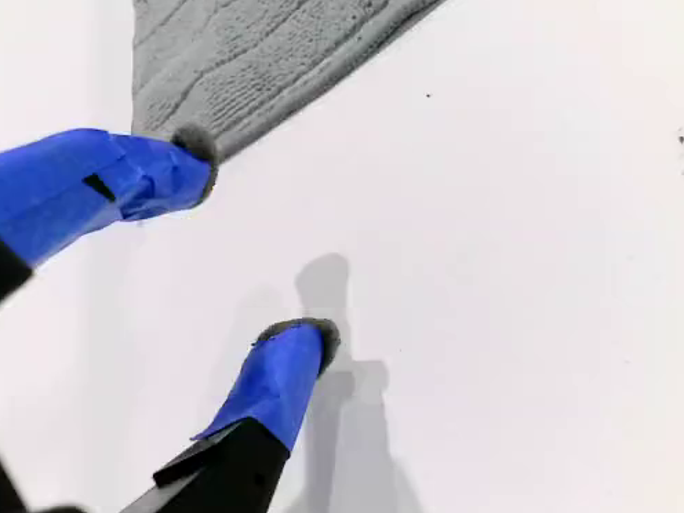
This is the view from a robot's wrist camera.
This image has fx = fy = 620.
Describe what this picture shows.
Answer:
Two gripper fingers wrapped in blue tape are over a white surface, with a grey textured cloth partly in view at the top.
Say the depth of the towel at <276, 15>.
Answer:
17.6 cm
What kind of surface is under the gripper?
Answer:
It is a plain white surface with a few small dark specks.
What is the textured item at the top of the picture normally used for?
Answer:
It looks like a towel or cloth, which is normally used for drying or wiping things.
